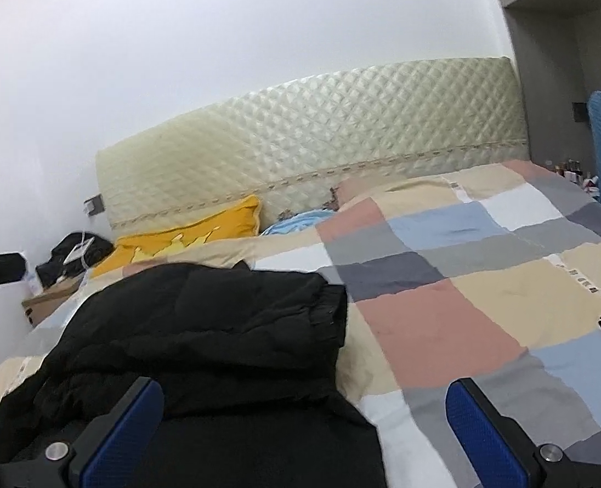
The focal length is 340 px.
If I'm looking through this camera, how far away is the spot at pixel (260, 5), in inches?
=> 43.4 inches
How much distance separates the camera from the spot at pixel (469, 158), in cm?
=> 110.0 centimeters
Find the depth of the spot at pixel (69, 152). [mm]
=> 1367 millimeters
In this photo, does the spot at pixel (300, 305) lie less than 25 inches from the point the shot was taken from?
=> Yes
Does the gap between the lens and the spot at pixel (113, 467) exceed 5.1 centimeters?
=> Yes
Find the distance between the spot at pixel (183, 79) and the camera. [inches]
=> 48.0 inches
